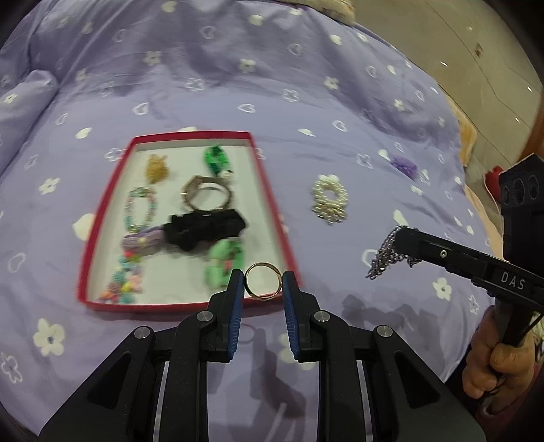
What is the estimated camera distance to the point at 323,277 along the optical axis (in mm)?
216

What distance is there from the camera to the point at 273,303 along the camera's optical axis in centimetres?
18.5

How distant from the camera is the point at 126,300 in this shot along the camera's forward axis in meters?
0.16

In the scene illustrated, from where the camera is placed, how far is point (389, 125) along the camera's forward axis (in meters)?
0.53

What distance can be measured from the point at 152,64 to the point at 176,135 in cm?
26.1

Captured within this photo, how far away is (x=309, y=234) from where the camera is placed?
0.26 m

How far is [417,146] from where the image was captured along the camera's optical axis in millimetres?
551

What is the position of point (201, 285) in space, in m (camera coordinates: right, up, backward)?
(-0.060, -0.060, -0.193)

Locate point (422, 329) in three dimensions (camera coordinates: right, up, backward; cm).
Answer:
(19.1, -12.6, -17.3)

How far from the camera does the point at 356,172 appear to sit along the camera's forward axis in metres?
0.37

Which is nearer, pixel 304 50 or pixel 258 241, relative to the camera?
pixel 258 241

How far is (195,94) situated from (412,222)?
533 millimetres

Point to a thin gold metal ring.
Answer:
(264, 281)

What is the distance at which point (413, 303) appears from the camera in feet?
0.65

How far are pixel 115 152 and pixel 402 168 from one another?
622mm

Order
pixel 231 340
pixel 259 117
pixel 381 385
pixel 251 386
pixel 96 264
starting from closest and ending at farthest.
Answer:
1. pixel 381 385
2. pixel 231 340
3. pixel 251 386
4. pixel 96 264
5. pixel 259 117

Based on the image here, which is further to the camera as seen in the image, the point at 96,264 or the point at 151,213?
the point at 151,213

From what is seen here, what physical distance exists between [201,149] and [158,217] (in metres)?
0.16
